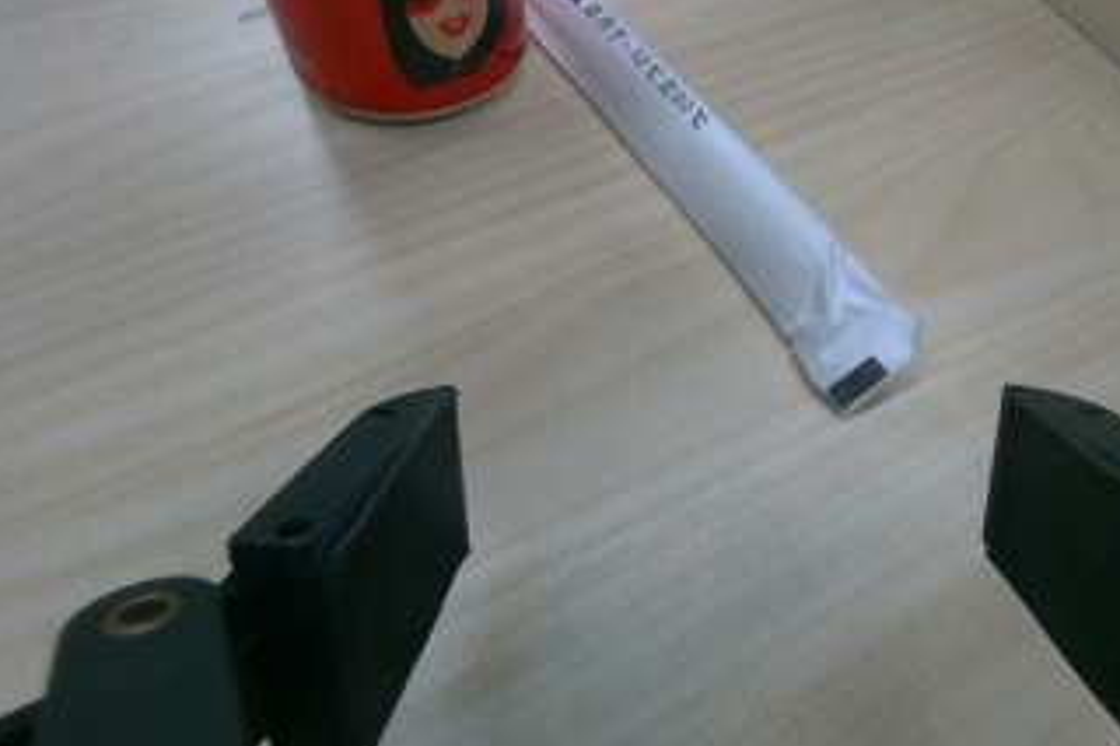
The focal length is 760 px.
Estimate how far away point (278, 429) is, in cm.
13.6
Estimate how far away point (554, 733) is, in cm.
11.3
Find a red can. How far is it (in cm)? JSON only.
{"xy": [400, 29], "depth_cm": 15.4}
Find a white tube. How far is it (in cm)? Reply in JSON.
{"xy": [855, 334], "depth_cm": 14.6}
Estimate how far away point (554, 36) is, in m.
0.193
